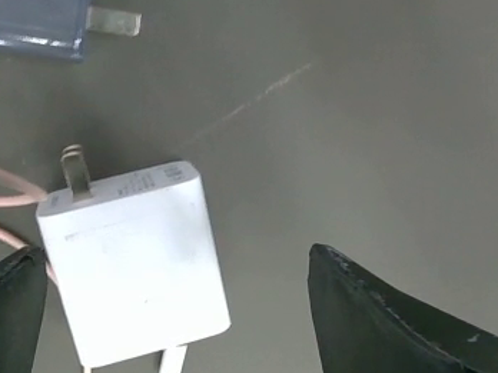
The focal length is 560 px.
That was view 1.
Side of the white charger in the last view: left.
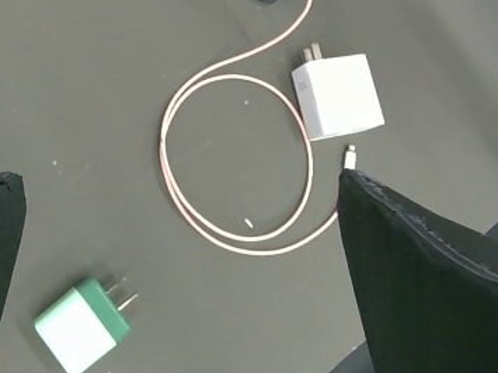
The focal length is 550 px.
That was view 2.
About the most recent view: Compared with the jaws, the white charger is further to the right in the image.
